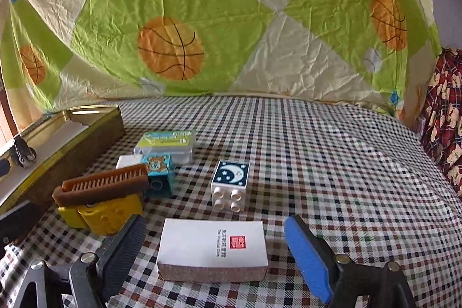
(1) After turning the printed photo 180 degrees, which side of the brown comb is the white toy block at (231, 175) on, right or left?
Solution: left
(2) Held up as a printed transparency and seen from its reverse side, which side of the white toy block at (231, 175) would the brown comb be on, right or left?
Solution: right
